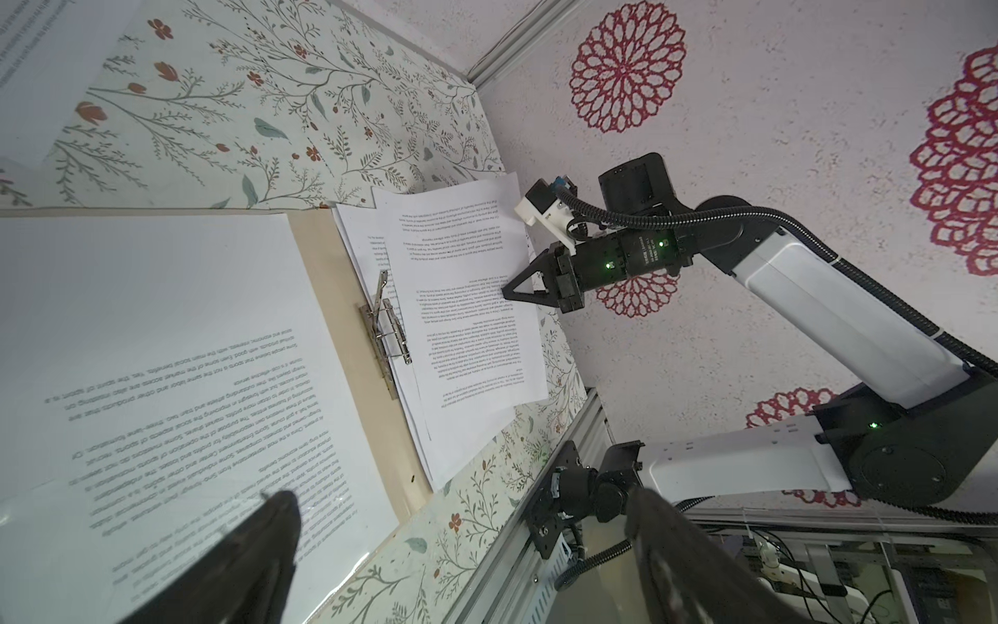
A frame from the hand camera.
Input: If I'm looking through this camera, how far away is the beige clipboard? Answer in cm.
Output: Approximately 36.0 cm.
